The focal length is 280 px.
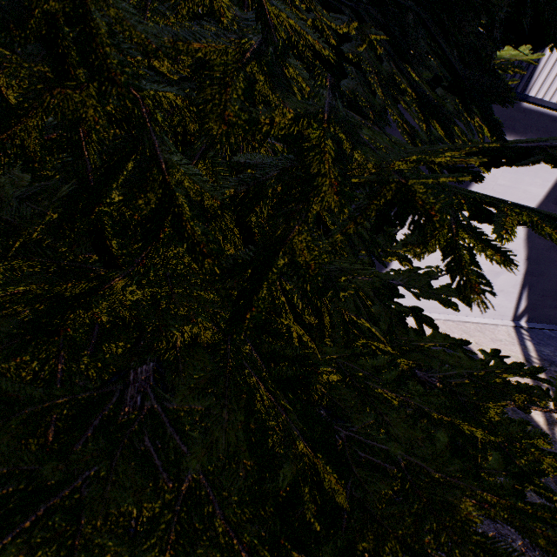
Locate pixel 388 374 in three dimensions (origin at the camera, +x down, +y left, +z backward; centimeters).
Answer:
(50, -57, -143)

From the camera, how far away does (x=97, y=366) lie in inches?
33.1

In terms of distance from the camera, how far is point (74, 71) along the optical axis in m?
0.82

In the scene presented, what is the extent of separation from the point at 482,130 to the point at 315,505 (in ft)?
7.98

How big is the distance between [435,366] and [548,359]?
26.5 feet

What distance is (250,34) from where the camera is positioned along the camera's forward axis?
0.95m

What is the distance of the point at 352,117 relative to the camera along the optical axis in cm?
138

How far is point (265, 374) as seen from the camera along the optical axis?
102 centimetres

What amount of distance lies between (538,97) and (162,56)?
283 inches

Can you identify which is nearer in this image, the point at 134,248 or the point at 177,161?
the point at 177,161

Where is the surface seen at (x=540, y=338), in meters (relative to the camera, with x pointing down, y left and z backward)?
(1.75, -7.57, -8.04)

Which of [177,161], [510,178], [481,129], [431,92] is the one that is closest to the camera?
[177,161]

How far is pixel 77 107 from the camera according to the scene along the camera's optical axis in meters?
0.69

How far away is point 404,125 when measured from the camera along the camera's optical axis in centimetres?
169

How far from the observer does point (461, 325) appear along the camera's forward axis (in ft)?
25.5

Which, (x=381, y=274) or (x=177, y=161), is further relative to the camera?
(x=381, y=274)

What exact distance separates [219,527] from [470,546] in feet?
2.07

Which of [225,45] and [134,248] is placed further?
[134,248]

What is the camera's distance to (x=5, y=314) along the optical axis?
0.88m

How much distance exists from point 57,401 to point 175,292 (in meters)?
0.51

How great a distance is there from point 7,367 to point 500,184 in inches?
309

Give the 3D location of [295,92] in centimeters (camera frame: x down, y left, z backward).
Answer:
(-63, -6, -94)

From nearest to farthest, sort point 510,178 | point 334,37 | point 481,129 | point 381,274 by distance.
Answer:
1. point 334,37
2. point 481,129
3. point 381,274
4. point 510,178
